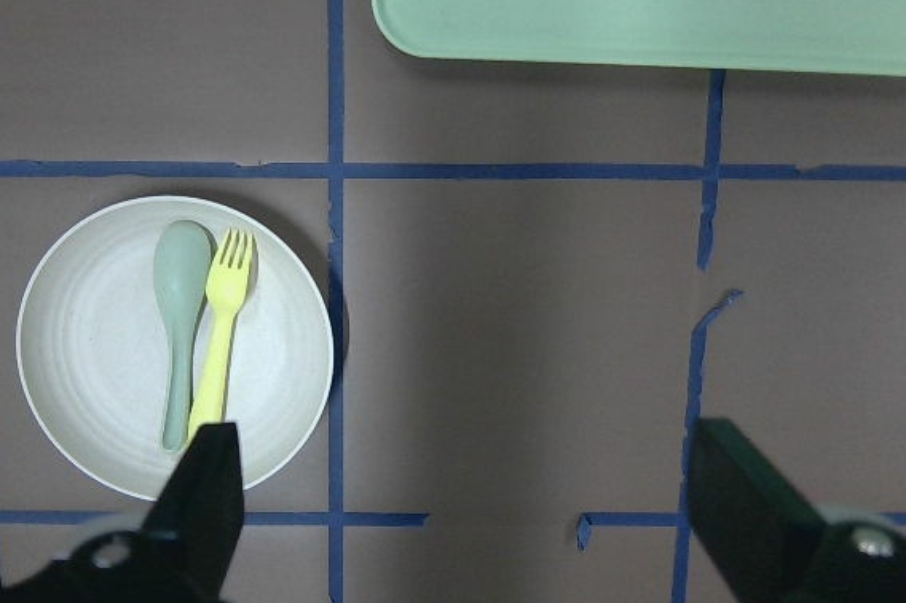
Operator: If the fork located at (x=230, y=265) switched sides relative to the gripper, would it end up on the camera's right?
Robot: yes
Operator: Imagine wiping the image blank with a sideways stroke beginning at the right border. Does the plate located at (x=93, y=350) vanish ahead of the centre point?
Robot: no
